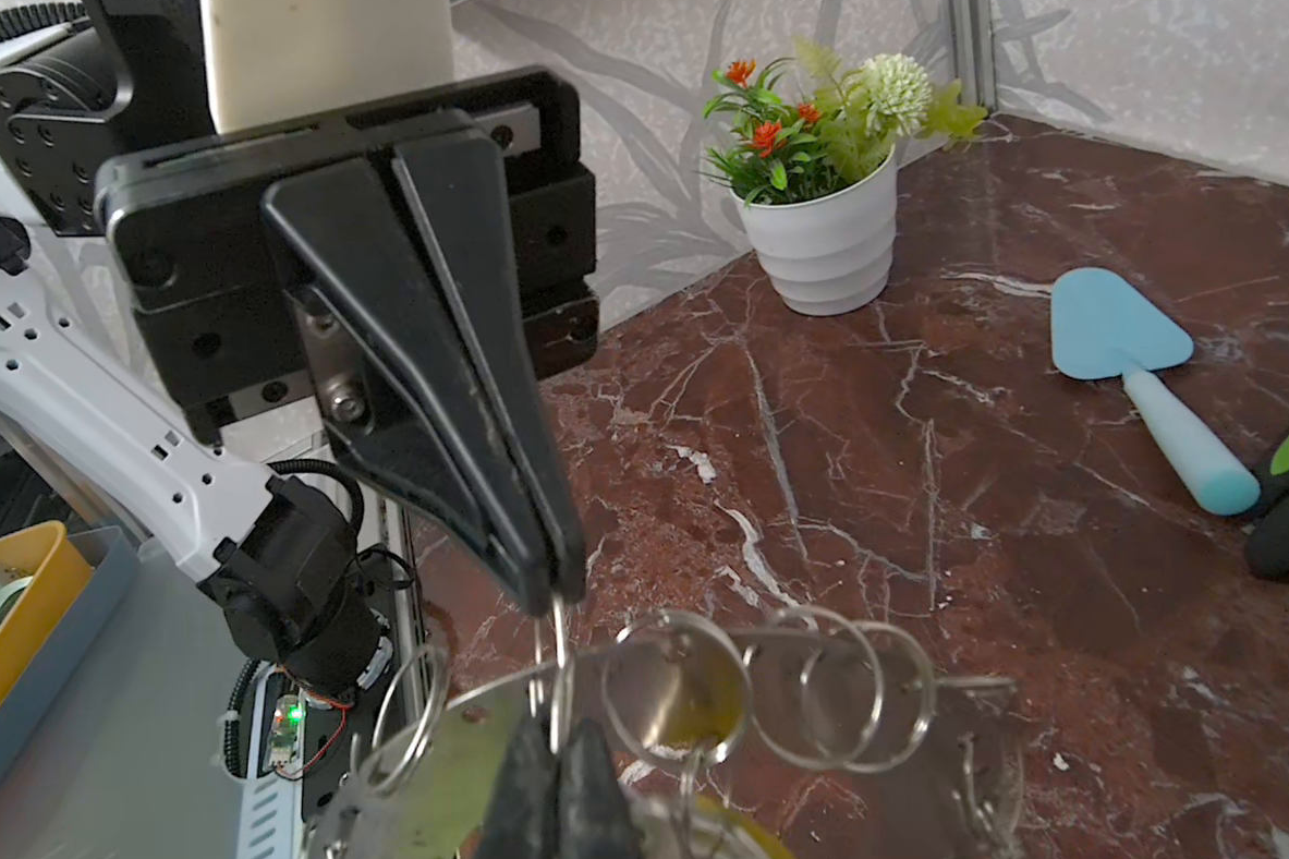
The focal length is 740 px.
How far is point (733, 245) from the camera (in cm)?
84.5
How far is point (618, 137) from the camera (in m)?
0.764
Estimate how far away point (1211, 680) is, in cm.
33.4
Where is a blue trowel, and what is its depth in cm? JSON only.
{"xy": [1114, 339], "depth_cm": 48.0}
